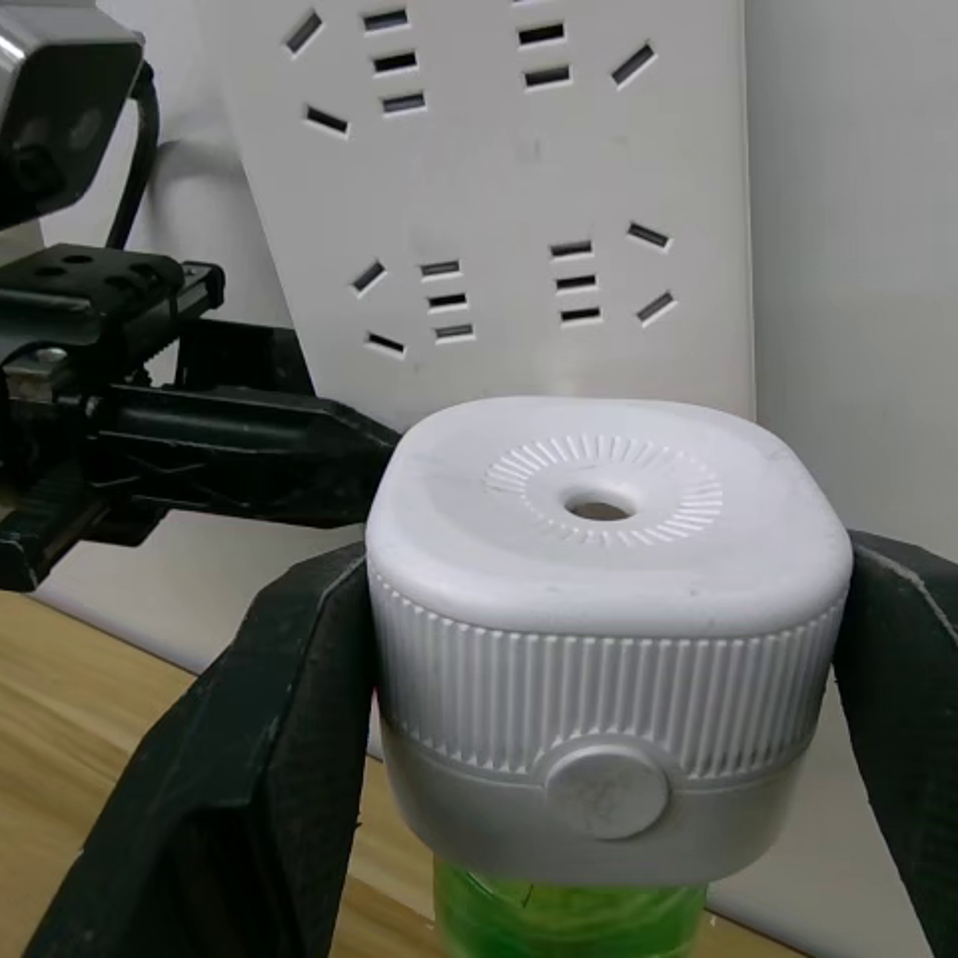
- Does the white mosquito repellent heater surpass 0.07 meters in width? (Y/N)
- N
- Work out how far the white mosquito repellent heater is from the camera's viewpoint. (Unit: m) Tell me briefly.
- Approximately 0.076 meters.
